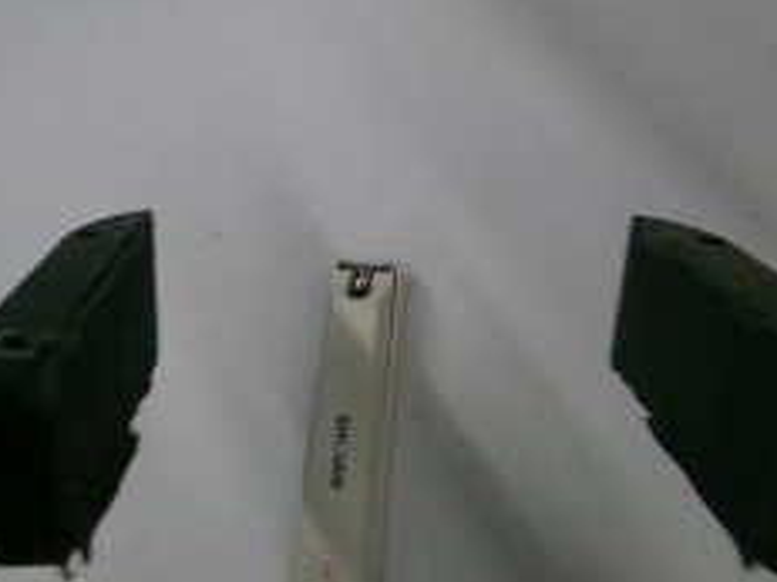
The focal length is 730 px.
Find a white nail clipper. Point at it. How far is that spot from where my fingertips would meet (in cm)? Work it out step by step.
Where the fingertips would meet: pixel (372, 261), depth ≈ 11.2 cm
White nail clipper: pixel (354, 442), depth ≈ 13.1 cm
Forward = object depth − fingertip depth = 13.1 − 11.2 = 1.9 cm
Right of the fingertips ≈ -0.2 cm
Down from the fingertips ≈ 3.4 cm
Straight-line distance = √(forward² + right² + down²) = √(1.9² + (-0.2)² + 3.4²) = 3.9 cm
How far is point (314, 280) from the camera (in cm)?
14.5
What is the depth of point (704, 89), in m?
0.147
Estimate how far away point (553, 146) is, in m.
0.148
